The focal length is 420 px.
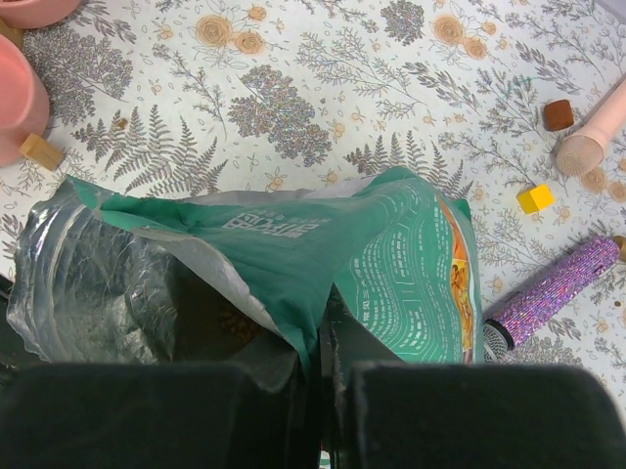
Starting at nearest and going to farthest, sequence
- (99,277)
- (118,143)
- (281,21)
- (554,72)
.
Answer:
1. (99,277)
2. (118,143)
3. (281,21)
4. (554,72)

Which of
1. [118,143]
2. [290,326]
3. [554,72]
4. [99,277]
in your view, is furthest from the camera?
[554,72]

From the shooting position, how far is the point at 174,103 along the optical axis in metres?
0.460

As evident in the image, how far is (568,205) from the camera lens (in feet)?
1.706

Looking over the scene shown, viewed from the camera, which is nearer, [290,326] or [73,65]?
[290,326]

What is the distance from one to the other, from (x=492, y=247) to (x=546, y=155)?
145 mm

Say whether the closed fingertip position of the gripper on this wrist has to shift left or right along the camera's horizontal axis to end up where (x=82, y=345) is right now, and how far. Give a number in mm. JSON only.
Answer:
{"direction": "left", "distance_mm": 85}

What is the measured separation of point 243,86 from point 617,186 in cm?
48.8

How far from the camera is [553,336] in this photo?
19.23 inches

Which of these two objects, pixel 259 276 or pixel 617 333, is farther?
pixel 617 333

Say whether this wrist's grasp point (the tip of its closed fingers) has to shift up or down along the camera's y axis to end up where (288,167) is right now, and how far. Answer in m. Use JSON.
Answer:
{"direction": "up", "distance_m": 0.094}

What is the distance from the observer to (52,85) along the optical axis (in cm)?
44.2

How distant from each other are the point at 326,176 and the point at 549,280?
0.275 metres

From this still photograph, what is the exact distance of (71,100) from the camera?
442 millimetres

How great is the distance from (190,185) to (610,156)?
20.84 inches

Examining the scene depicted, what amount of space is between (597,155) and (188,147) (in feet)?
1.534

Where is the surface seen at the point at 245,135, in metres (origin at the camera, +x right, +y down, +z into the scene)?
(-0.074, -0.109, 0.467)

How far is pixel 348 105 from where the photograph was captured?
0.493 meters

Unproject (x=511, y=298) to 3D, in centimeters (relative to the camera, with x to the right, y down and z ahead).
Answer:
(22.2, 7.2, 46.9)

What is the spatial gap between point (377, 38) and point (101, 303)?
1.548 feet

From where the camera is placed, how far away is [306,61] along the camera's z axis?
0.493 m

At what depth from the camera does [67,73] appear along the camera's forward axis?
1.463ft

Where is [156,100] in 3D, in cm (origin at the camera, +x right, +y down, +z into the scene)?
(-16.8, -14.4, 45.7)

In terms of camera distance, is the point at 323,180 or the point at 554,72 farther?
the point at 554,72

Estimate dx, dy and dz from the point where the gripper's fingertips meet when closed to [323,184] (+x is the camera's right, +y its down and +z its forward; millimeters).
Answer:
(10, -76, 323)

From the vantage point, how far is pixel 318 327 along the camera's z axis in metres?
0.100

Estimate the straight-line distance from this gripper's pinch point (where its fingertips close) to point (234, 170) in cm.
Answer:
33.3
